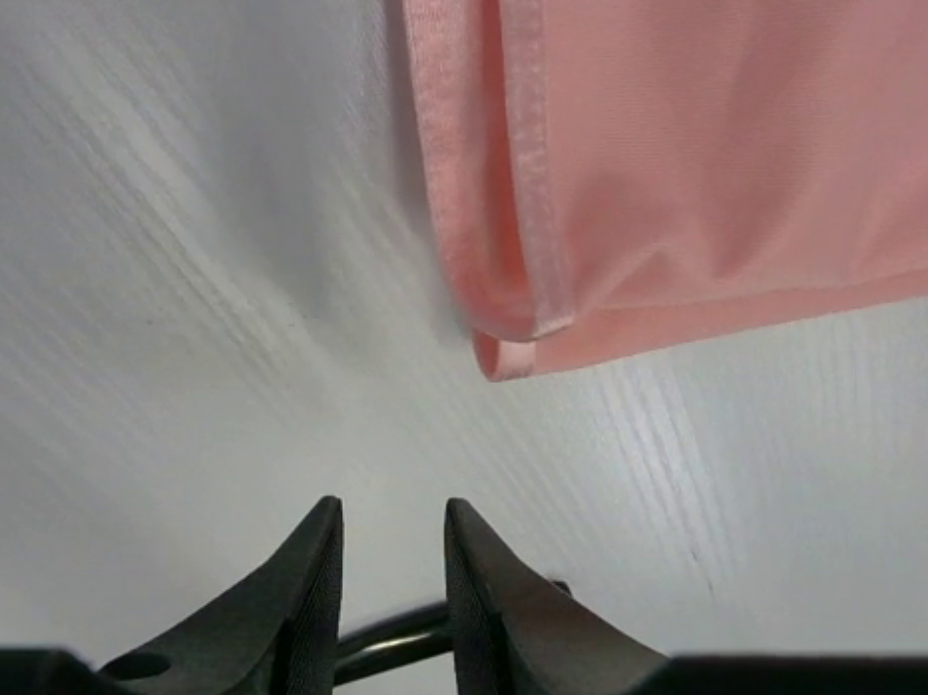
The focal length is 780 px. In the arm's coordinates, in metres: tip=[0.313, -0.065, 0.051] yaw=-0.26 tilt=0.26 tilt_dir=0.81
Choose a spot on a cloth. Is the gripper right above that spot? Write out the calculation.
Cloth: pixel (692, 136)
Going straight down, the gripper lands at: (370, 395)
Gap right in the image ≈ 0.063 m
Gap up in the image ≈ 0.058 m
Image right, in the arm's axes = (cos(yaw), sin(yaw)) = (cos(-0.26), sin(-0.26)) = (0.966, -0.257)
Image up, in the arm's axes = (-sin(yaw), cos(yaw)) = (0.257, 0.966)
Move = gap right * image right + gap up * image up = 0.063 * (0.966, -0.257) + 0.058 * (0.257, 0.966) = (0.076, 0.040) m
Goal = tip + move = (0.313, -0.065) + (0.076, 0.040) = (0.389, -0.025) m
Length of the move = sqrt(0.076^2 + 0.040^2) = 0.086 m
Lined up (within 0.02 m)? 0.086 >= 0.02, so no
